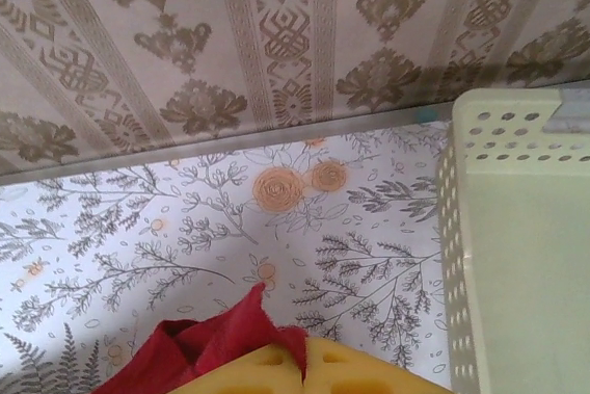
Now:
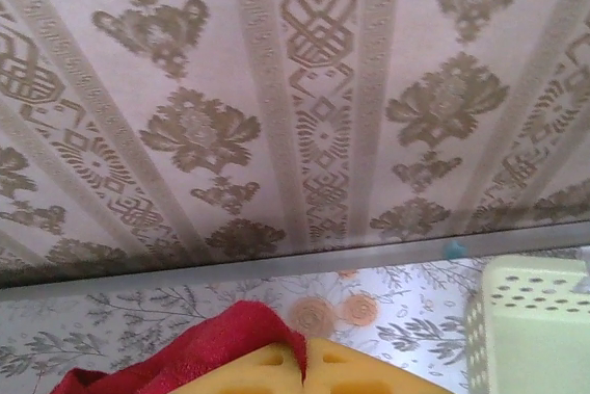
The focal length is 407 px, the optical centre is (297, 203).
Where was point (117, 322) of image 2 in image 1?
[73, 206]
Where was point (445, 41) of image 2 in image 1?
out of view
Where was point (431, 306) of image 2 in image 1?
[402, 168]
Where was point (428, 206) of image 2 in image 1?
[397, 61]
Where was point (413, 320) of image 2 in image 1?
[384, 183]
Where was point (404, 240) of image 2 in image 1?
[374, 110]
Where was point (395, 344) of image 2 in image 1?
[365, 206]
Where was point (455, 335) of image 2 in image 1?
[426, 194]
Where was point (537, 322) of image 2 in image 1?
[509, 178]
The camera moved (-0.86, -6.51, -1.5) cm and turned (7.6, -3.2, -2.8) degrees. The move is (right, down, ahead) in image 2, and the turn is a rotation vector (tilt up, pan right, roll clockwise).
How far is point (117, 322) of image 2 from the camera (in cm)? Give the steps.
Same point in image 1: (73, 206)
Lens distortion: small
With the camera's turn undone = (73, 206) rotated by (-7.6, 3.2, 2.8) degrees = (99, 249)
Disparity in y = 249 - 322 = -73 px
Pixels from centre = 249 - 203 = 46 px
Depth = (focal length * move down - pixels from centre * move ahead) / disparity = (407 * (-6.51) - 46 * (-1.5)) / (-73) = (-2649.57 - (-69)) / (-73) = -2580.57 / (-73) = 35.4 cm
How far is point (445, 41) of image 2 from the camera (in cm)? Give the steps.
Same point in image 1: out of view, so can't triangulate
Depth ~ 19.3 cm
